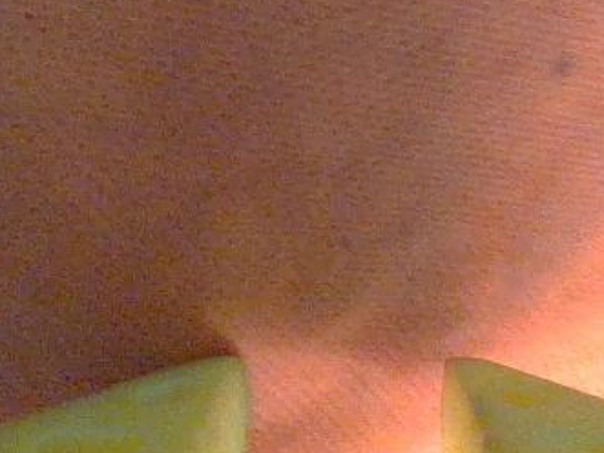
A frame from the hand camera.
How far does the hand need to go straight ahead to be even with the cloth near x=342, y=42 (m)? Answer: 0.006
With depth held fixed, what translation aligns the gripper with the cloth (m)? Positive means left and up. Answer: (0.000, 0.046)
